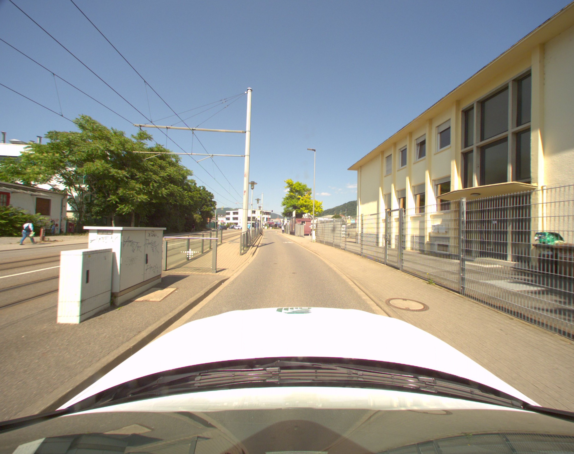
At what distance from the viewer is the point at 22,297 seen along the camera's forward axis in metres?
4.01

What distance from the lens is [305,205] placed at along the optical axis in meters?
50.8

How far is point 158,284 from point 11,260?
7327 millimetres

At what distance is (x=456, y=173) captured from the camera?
32.0 ft

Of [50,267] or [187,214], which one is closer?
[50,267]

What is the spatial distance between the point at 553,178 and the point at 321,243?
13754 millimetres

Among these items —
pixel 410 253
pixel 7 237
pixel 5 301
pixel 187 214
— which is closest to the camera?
pixel 5 301

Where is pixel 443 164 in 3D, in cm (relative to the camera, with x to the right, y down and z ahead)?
(756, -297, 1064)

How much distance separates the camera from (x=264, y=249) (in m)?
14.5

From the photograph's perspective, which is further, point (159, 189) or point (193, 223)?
point (193, 223)

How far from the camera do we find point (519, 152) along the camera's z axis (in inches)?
299

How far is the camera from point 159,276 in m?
5.10

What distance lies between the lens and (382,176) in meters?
16.1

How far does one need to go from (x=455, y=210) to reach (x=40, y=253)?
19.5 meters

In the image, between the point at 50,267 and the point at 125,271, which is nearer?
the point at 125,271

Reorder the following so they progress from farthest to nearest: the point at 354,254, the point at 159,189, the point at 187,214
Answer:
the point at 187,214 > the point at 159,189 > the point at 354,254

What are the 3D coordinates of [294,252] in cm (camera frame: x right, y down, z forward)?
(22, 158, 1283)

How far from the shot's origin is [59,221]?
22.3 m

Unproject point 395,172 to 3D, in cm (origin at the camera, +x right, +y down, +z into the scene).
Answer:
(708, -357, 1454)

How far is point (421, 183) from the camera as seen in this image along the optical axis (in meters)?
12.2

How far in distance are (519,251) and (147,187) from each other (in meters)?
26.9

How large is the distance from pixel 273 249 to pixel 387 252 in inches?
308

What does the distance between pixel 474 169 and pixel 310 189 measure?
4969 cm
